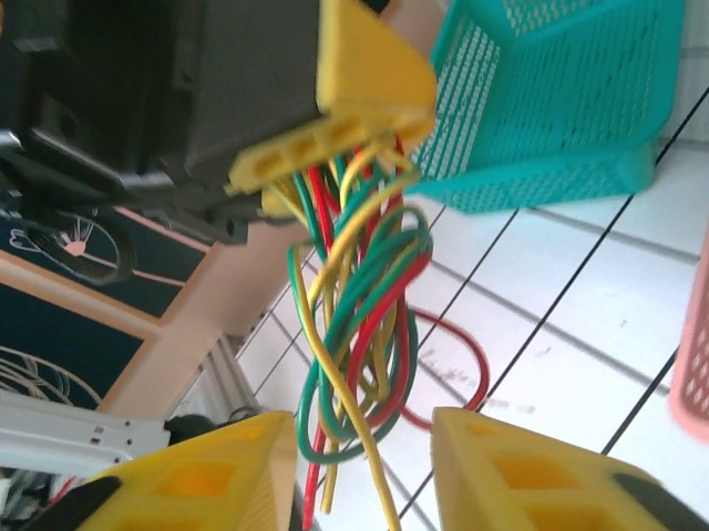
which is deeper the white tiled table at (620, 321) or point (263, 207)
1. point (263, 207) 2. the white tiled table at (620, 321)
Answer: 2. the white tiled table at (620, 321)
what is distance of the teal perforated plastic basket at (554, 100) to the camera
1. 50.6 centimeters 2. 25.3 centimeters 3. 12.7 centimeters 4. 6.3 centimeters
Answer: 1. 50.6 centimeters
how far away is the teal perforated plastic basket at (554, 100) from point (263, 207)
1. 48.1 centimeters 2. 27.4 centimeters
Answer: 1. 48.1 centimeters
Say which is more distant from the camera: point (443, 44) or point (372, 514).
1. point (372, 514) 2. point (443, 44)
Answer: 2. point (443, 44)
I'd like the distance from the camera to point (105, 331).
1. 69.7 centimeters 2. 143.0 centimeters
Answer: 1. 69.7 centimeters
Which is farther from the spot the photo was taken from, point (33, 321) or point (84, 104)?
1. point (84, 104) 2. point (33, 321)
Answer: 2. point (33, 321)
